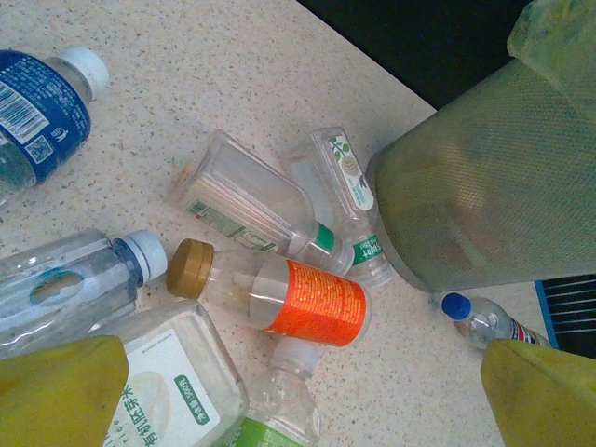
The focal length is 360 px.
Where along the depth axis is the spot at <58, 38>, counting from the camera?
26.8 cm
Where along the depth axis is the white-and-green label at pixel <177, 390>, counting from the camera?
19.5 cm
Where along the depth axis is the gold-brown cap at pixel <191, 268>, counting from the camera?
23.5 cm
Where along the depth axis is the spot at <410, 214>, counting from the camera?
39.8 cm
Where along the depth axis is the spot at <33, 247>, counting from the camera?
21.8 cm
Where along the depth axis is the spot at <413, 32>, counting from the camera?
54.6 cm
